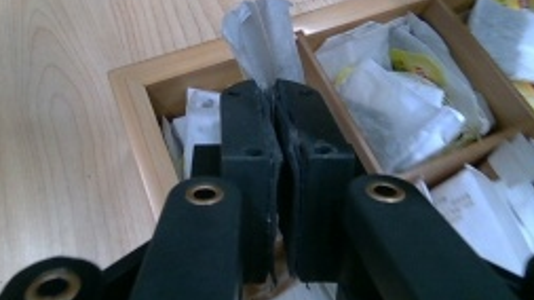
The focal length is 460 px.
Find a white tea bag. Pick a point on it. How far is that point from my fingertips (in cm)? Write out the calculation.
Where the fingertips would meet: pixel (263, 119), depth ≈ 11.2 cm
White tea bag: pixel (260, 36), depth ≈ 10.5 cm
Ahead = object depth - fingertip depth = 10.5 - 11.2 = -0.7 cm
Right of the fingertips ≈ -0.1 cm
Down from the fingertips ≈ -1.9 cm
Distance = √(ahead² + right² + down²) = √((-0.7)² + (-0.1)² + (-1.9)²) = 2.0 cm
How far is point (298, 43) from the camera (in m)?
0.190
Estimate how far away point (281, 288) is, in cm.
15.7
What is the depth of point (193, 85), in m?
0.186
